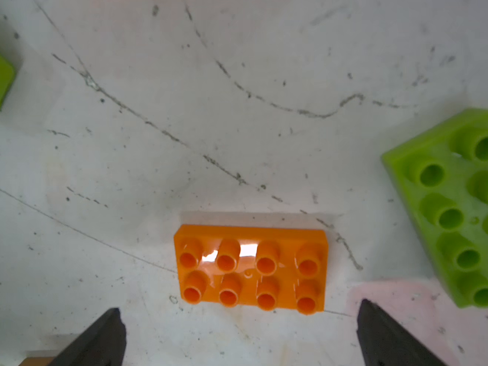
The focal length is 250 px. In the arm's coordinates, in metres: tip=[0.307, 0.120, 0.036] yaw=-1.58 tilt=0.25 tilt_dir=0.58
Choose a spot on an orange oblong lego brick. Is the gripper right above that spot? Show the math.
Orange oblong lego brick: at (263, 267)
Spot straight below the gripper: (245, 293)
Gap right in the image: about 0.008 m
Gap up in the image: about 0.015 m
Image right, in the arm's axes = (cos(yaw), sin(yaw)) = (cos(-1.58), sin(-1.58)) = (-0.009, -1.000)
Image up, in the arm's axes = (-sin(yaw), cos(yaw)) = (1.000, -0.009)
Move = gap right * image right + gap up * image up = 0.008 * (-0.009, -1.000) + 0.015 * (1.000, -0.009) = (0.015, -0.008) m
New position = tip + move = (0.307, 0.120) + (0.015, -0.008) = (0.322, 0.112) m
Length of the move = sqrt(0.015^2 + (-0.008)^2) = 0.017 m
Lined up (within 0.02 m)? 0.017 < 0.02, so yes
